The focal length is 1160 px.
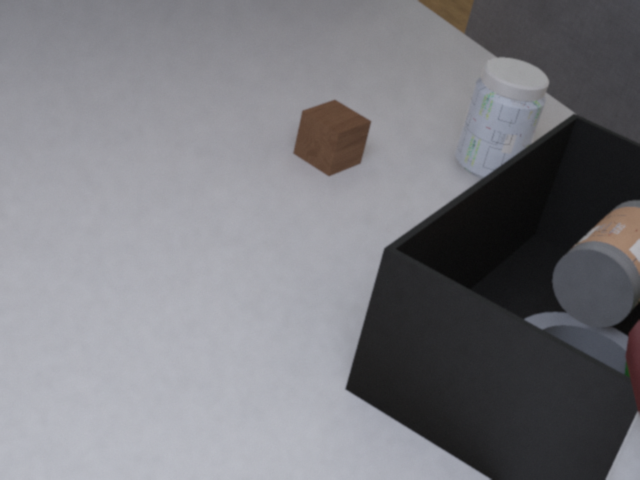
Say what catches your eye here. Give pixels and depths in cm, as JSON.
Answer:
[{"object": "block", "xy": [331, 137], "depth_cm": 101.7}]

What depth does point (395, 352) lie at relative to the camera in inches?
29.96

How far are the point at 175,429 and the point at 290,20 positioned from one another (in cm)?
67.6

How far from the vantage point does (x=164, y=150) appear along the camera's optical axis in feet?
3.330

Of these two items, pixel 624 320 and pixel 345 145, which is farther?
pixel 345 145

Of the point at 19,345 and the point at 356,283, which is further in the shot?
the point at 356,283

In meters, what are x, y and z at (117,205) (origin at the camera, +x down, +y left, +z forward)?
(-0.028, 0.162, 0.930)

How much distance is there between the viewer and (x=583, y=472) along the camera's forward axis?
71.0 centimetres

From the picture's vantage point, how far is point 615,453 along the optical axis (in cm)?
69.1

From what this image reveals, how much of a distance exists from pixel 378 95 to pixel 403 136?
8.2cm

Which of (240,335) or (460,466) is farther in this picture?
(240,335)

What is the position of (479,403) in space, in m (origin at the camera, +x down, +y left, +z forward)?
(0.104, -0.101, 0.737)

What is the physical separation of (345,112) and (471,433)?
0.387 meters

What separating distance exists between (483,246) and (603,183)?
0.134 meters

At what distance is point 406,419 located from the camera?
0.777 m

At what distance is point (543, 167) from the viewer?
36.86 inches

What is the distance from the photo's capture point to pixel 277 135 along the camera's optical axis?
1077 millimetres

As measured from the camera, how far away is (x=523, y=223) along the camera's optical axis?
38.01 inches
